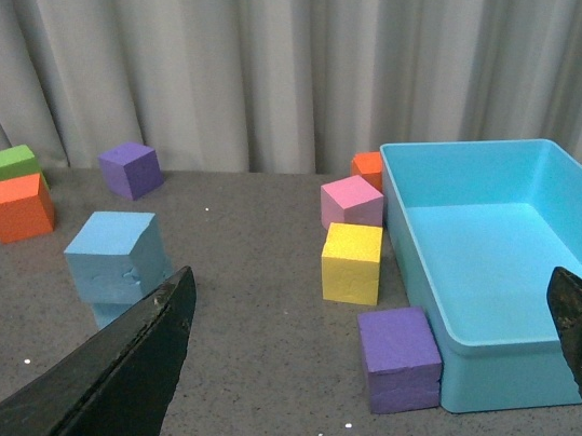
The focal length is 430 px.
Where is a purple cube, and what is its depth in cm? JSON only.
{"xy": [401, 358], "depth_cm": 33.7}
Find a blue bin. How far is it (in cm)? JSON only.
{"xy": [500, 253], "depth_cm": 53.2}
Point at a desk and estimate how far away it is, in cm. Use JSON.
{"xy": [251, 350], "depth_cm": 41.6}
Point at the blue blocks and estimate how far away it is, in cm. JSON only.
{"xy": [117, 263], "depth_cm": 37.1}
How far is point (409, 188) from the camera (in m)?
0.611
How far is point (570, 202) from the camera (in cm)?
53.3
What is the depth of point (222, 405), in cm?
36.8
